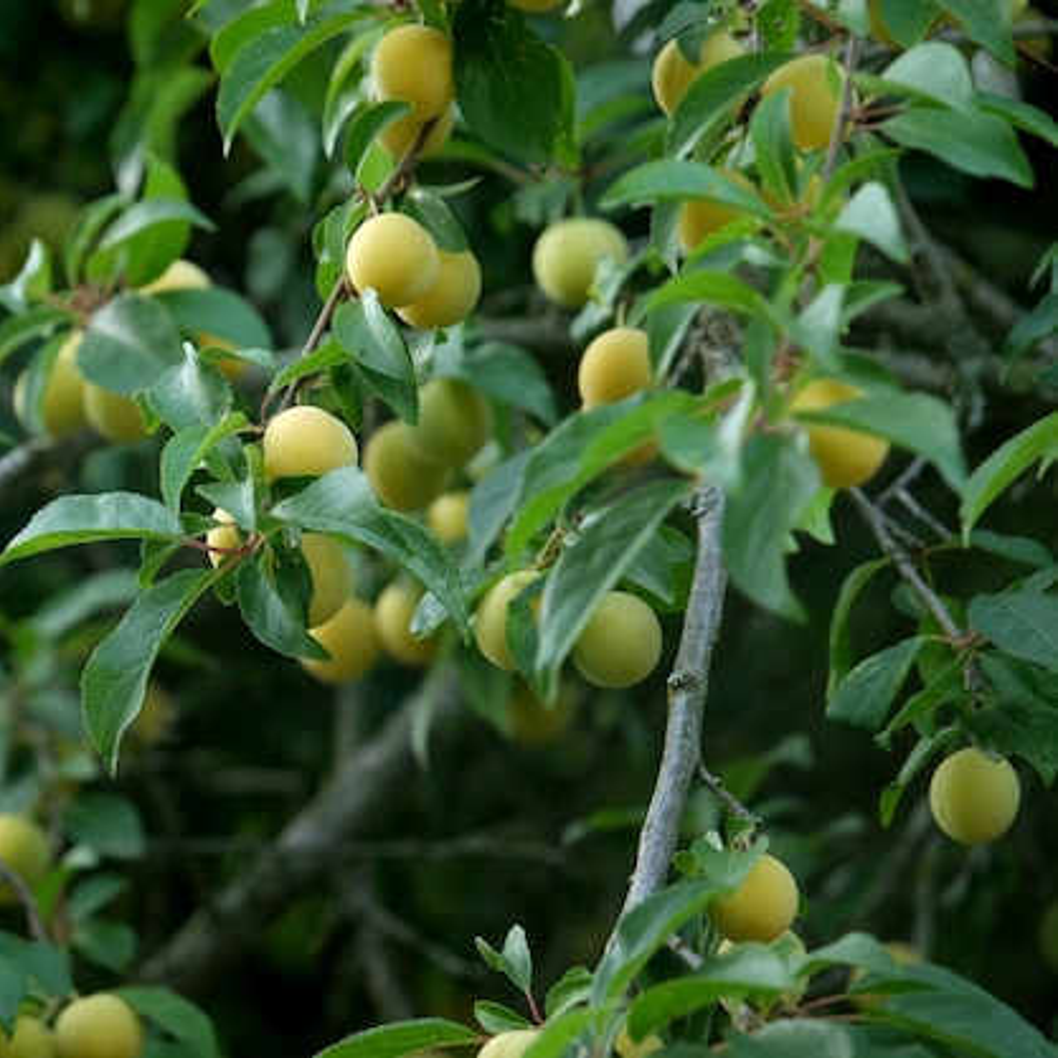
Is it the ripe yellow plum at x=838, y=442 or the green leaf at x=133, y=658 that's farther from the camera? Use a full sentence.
Between the ripe yellow plum at x=838, y=442 and the green leaf at x=133, y=658, the more distant from the lens is the green leaf.
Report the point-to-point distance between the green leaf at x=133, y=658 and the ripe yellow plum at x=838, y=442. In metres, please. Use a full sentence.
Measured point to point, the green leaf at x=133, y=658 and the ripe yellow plum at x=838, y=442 are 0.216 metres apart.
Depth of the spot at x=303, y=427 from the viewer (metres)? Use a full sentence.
From the lens, the spot at x=303, y=427 is about 0.868 metres away.
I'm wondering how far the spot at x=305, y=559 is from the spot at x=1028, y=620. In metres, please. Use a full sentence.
distance from the spot at x=1028, y=620 to the spot at x=305, y=559 is roughly 0.213 metres
